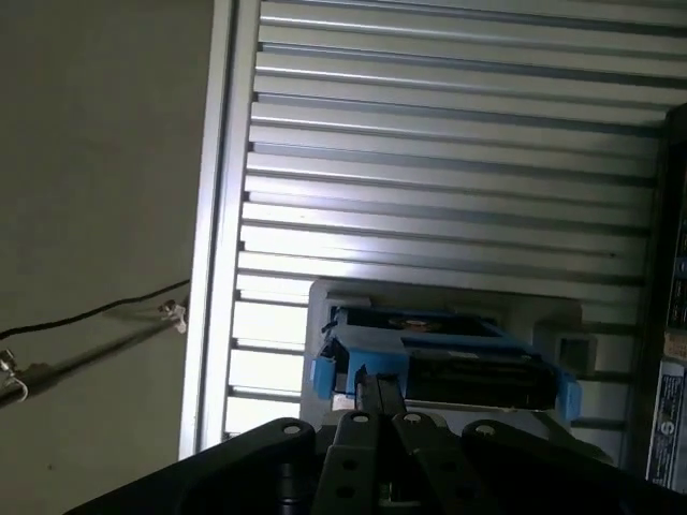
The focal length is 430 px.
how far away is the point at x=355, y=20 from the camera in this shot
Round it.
Approximately 13 in.
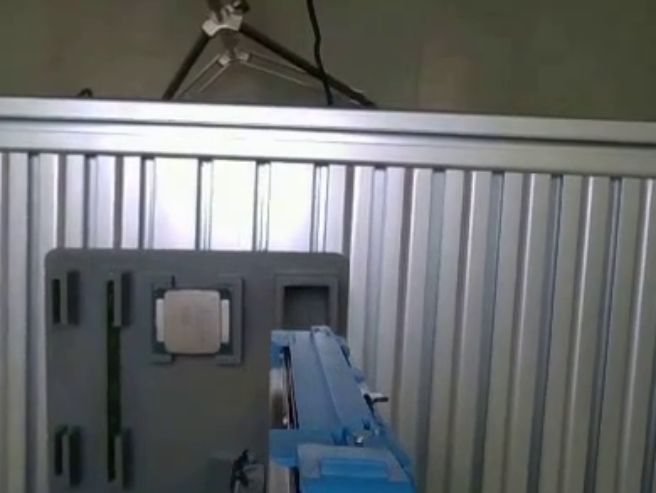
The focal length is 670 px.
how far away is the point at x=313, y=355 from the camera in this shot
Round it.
Approximately 8 in.
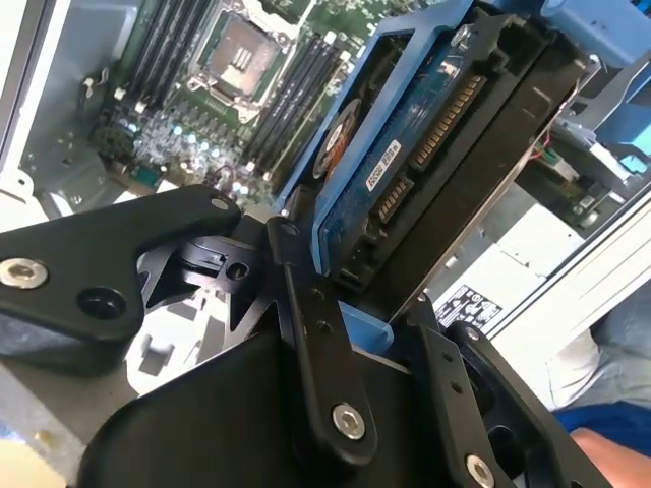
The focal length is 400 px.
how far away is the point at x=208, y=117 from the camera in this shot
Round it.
Approximately 16 in.
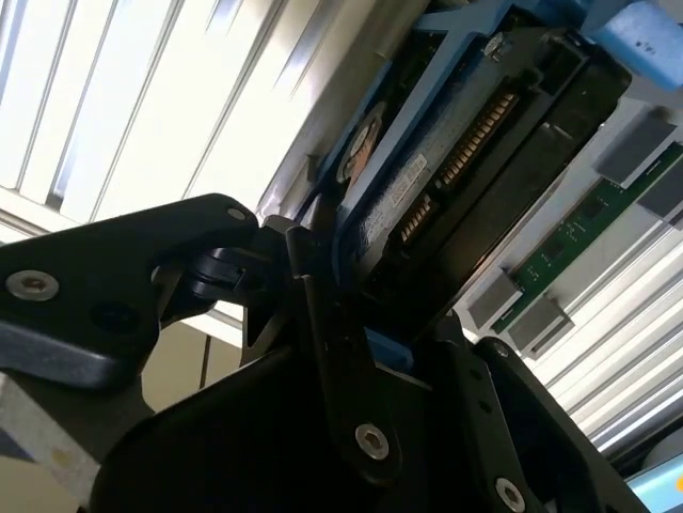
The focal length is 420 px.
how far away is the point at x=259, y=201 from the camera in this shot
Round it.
Approximately 10 in.
